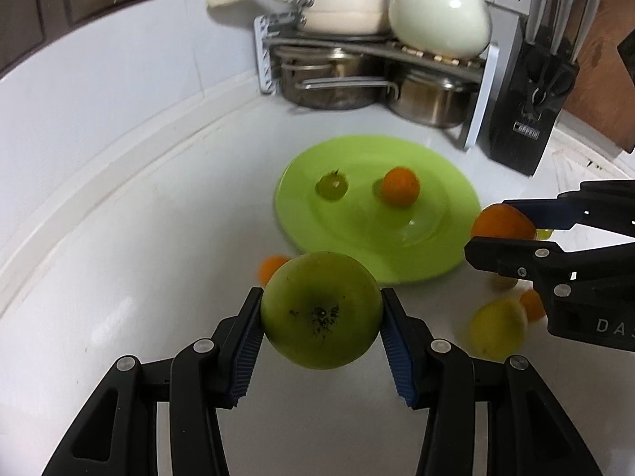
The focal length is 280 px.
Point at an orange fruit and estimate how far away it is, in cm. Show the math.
Pixel: (397, 189)
Edges: (381, 181), (419, 193)
Span in pixels = √((419 − 381)² + (193 − 181)²) = 40 px
Real span ≈ 4.1 cm
Depth = focal length × real span / span in pixels = 280 × 4.1 / 40 = 28.7 cm
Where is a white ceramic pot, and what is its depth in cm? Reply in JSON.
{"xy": [437, 11], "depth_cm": 24.8}
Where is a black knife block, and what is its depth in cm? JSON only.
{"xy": [525, 114], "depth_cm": 28.9}
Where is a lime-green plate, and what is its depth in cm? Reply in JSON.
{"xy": [415, 244], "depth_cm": 25.2}
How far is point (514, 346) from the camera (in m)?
0.150
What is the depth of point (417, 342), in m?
0.075
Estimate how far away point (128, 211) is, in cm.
29.8
